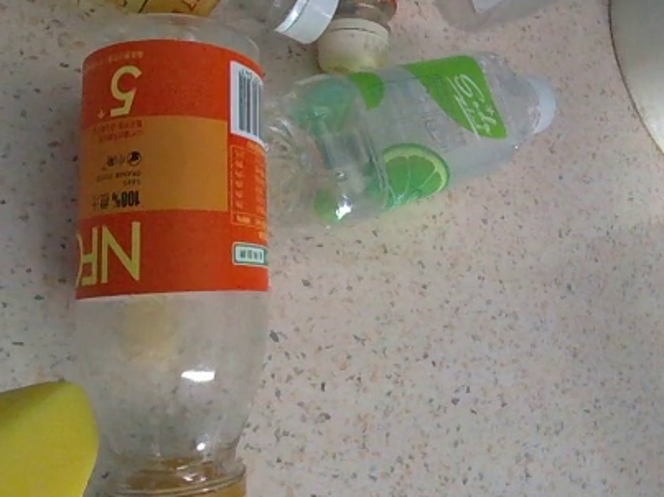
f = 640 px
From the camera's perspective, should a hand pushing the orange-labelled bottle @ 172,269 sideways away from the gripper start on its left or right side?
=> Right
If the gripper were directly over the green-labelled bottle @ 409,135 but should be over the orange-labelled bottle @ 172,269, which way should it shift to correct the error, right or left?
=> Left
